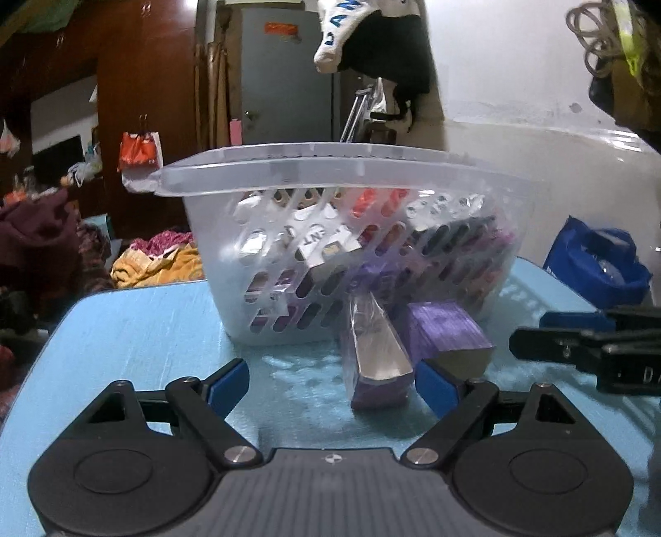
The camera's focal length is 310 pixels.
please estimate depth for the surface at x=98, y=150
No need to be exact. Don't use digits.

One hundred sixty-nine centimetres

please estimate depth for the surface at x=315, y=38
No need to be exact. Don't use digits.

One hundred eighty-seven centimetres

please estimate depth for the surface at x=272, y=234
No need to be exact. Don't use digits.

Seventeen centimetres

